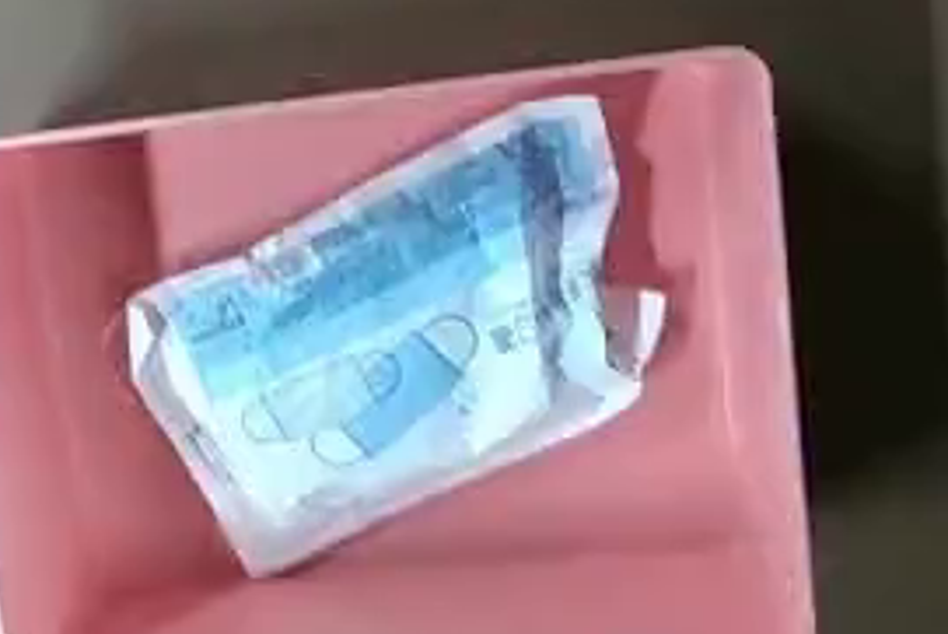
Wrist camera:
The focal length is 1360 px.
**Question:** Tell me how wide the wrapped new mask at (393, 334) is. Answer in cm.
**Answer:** 13.8 cm

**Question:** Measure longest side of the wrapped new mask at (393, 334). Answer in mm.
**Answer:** 210 mm

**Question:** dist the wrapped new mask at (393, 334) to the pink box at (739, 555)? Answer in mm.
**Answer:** 180 mm

